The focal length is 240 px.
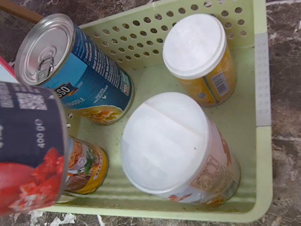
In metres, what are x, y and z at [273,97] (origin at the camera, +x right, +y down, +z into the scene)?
(0.140, -0.017, 0.251)

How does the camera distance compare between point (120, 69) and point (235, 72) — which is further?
point (120, 69)

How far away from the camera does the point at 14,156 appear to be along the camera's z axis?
13.1 cm

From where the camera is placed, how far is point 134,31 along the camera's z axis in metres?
0.316

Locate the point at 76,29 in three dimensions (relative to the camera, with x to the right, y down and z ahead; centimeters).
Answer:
(-7.6, -8.3, 28.9)

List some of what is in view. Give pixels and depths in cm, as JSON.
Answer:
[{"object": "basket", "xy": [261, 168], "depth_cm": 15.3}]

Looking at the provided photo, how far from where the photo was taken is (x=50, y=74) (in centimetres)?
27.4

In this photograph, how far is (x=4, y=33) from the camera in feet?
2.087

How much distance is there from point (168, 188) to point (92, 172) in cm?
18.1

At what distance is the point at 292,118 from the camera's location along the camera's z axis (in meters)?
0.231

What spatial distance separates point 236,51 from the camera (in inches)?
11.68

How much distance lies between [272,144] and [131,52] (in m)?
0.222

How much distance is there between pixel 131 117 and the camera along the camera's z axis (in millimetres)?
176

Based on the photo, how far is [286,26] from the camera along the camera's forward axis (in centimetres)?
27.6

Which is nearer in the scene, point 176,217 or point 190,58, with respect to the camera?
point 176,217

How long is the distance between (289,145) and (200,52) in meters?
0.128

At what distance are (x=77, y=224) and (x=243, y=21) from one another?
0.316m
